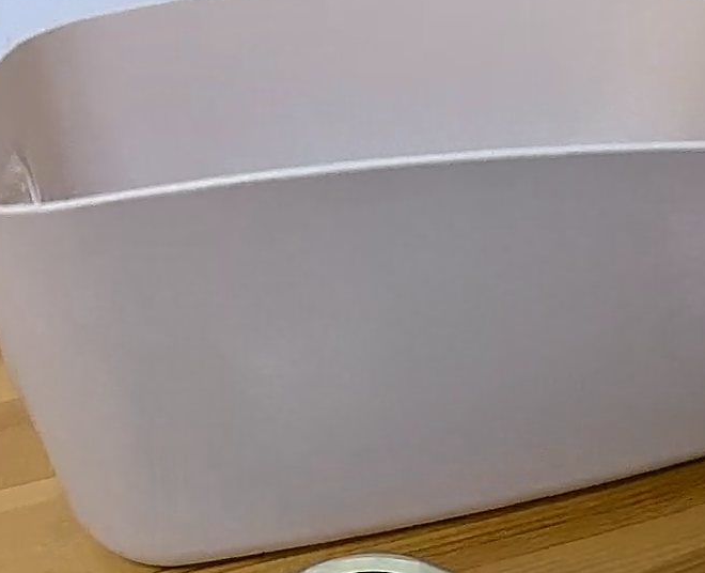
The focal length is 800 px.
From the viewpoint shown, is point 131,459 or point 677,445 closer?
point 131,459

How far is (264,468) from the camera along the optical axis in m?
0.183

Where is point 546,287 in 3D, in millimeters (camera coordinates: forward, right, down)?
(166, 41, -1)

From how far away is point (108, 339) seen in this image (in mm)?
153

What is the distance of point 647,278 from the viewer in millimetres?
172

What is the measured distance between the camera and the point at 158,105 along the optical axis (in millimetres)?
322

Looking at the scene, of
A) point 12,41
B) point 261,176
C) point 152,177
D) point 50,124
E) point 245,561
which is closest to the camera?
point 261,176

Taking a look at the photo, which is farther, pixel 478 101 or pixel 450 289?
pixel 478 101

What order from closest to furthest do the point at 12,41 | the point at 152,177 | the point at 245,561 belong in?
1. the point at 245,561
2. the point at 152,177
3. the point at 12,41

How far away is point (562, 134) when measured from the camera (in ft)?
1.223

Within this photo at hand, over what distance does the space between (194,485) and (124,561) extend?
0.053 meters

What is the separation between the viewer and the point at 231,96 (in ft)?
1.079

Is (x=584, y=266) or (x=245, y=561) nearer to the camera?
(x=584, y=266)

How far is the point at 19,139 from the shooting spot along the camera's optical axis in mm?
255

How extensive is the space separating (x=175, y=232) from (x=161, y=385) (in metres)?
0.037

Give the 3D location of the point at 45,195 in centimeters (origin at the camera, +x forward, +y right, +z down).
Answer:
(27.9, -11.2, -3.7)

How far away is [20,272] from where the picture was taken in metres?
0.144

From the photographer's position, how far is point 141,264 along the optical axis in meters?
0.144

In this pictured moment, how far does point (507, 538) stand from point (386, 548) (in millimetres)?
35

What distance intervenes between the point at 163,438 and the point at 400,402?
2.10 inches

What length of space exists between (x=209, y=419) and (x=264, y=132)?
7.73 inches

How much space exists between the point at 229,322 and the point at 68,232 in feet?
0.119

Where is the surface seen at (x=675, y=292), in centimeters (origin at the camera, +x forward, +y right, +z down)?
(17.7, 7.5, -0.1)
